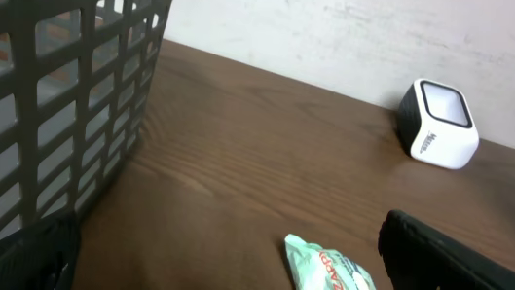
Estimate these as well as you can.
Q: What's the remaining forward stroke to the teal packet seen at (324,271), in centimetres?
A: Approximately 9.1 cm.
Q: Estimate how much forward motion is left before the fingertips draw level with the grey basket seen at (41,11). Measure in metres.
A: 0.040 m or so.
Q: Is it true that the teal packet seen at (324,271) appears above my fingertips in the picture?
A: No.
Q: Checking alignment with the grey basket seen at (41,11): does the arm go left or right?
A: Left, that's it.
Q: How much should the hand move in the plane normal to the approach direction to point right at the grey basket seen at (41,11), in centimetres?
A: Shift 6.2 cm to the left and 5.7 cm up.
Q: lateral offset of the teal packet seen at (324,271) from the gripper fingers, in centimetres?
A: From here, 7.4 cm to the right.
